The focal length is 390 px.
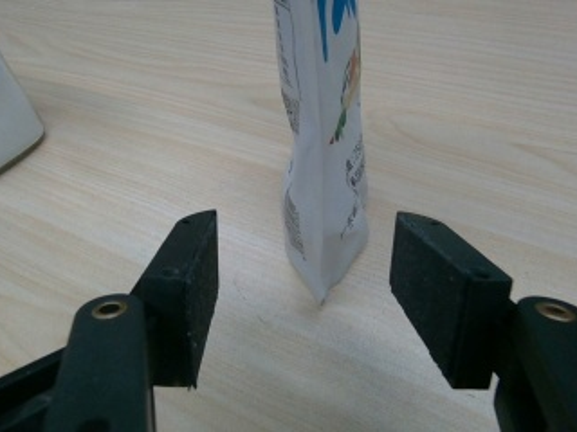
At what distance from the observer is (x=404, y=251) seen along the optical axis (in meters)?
0.094

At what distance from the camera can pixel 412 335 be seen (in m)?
0.150

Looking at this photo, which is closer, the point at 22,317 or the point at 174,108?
the point at 22,317

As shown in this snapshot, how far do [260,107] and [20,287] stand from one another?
16.7 cm

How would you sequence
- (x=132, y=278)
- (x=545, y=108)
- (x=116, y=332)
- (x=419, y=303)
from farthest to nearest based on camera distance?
(x=545, y=108)
(x=132, y=278)
(x=419, y=303)
(x=116, y=332)

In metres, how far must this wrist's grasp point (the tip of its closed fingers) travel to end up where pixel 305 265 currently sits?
0.047

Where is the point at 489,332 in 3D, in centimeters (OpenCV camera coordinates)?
(3.7, 2.1, 7.3)

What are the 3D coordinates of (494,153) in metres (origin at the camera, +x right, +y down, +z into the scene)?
(0.112, -0.034, 0.217)

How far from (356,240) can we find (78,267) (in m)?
0.125

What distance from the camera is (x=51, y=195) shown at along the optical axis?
20.6cm

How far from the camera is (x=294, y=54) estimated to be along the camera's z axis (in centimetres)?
10.1

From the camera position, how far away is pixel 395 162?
0.703 feet

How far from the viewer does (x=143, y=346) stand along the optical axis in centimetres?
5.8

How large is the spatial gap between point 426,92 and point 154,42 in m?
0.221

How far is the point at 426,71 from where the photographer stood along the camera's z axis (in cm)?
27.4

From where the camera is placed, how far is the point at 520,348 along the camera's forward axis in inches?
2.55

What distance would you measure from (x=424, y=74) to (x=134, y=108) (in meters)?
0.198

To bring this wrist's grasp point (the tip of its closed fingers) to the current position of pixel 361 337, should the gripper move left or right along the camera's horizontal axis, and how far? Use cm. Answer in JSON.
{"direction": "right", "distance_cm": 2.4}

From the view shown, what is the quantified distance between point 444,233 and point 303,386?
81 millimetres

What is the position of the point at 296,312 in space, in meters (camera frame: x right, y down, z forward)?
(0.003, 0.039, 0.158)

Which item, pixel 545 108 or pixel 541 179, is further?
pixel 545 108

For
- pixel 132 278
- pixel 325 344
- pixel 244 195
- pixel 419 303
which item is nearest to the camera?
pixel 419 303

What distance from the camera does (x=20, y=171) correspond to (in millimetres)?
220

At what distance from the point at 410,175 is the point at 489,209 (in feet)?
0.134

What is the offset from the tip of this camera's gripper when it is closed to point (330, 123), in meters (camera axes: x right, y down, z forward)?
(0.008, -0.034, 0.004)

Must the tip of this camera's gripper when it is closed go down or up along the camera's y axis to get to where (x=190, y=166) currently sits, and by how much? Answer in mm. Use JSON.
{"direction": "up", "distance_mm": 34}

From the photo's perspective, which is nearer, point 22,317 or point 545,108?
point 22,317
